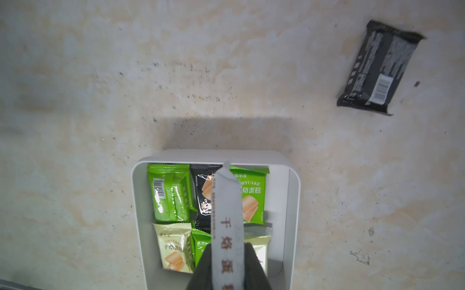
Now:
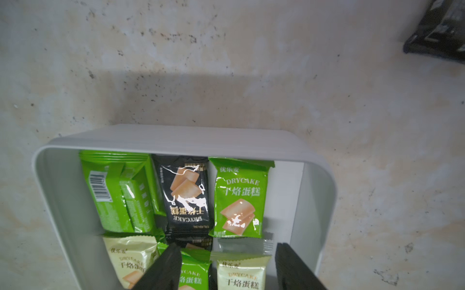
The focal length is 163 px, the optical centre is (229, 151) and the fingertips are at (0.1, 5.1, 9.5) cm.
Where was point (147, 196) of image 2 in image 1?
[186, 195]
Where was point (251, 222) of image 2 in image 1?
[256, 212]
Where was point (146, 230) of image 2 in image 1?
[185, 219]
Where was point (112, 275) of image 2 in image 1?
[157, 256]
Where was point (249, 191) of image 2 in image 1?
[254, 190]
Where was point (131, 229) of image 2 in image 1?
[175, 218]
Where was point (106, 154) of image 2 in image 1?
[163, 167]
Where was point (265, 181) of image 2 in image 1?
[264, 183]
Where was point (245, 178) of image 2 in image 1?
[251, 181]
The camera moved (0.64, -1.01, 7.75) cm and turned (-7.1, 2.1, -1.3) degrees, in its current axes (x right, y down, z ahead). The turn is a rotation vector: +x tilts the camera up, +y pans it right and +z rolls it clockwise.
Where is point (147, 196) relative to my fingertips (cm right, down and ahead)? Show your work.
In image 1: (186, 195)
Lens distortion: small
Without the rotation = (186, 195) rotated by (7.1, -2.1, 1.3) degrees = (180, 173)
Shift in x = 180 − 147 = 33 px
Pixels from centre = 180 − 229 = -49 px
Depth = (focal length × move right − pixels from centre × move ahead) / shift = (163 × 0.64 − (-49) × 7.75) / 33 = (104.32 − (-379.75)) / 33 = 484.07 / 33 = 14.7 cm
Right of the camera ≈ -7.4 cm
Down from the camera ≈ 3.8 cm
Offset = (right, down, depth) − fingertips = (-7.4, 3.8, 14.7) − (0.1, 5.1, 9.5) = (-7.5, -1.3, 5.2) cm
If I closed now, would that point be between the fingertips? no
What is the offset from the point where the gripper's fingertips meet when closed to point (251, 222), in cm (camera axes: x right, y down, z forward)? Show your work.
In image 1: (256, 212)
Lens distortion: small
Without the rotation = (256, 212) rotated by (7.1, -2.1, 1.3) degrees = (248, 190)
Shift in y = 190 − 222 = -32 px
Pixels from centre = 190 − 151 = 39 px
Depth = (focal length × move down − pixels from centre × move ahead) / shift = (163 × (-1.01) − 39 × 7.75) / (-32) = (-164.63 − 302.25) / (-32) = -466.88 / (-32) = 14.6 cm
Right of the camera ≈ 2.0 cm
Down from the camera ≈ 6.0 cm
Offset = (right, down, depth) − fingertips = (2.0, 6.0, 14.6) − (0.1, 5.1, 9.5) = (1.9, 0.9, 5.1) cm
If I closed now, would that point be between the fingertips? no
